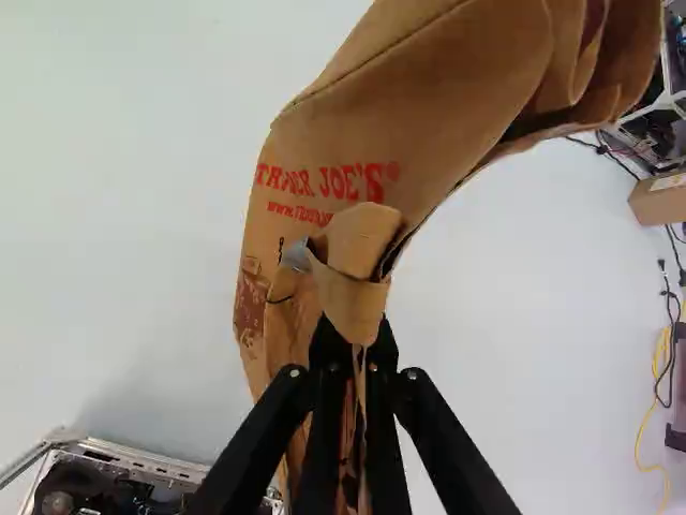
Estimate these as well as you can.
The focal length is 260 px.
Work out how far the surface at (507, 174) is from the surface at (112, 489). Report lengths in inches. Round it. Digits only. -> 60
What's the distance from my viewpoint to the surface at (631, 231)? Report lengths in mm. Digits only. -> 1363
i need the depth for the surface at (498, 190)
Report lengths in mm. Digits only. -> 1042
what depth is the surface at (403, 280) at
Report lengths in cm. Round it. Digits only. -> 87
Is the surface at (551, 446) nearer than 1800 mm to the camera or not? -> yes
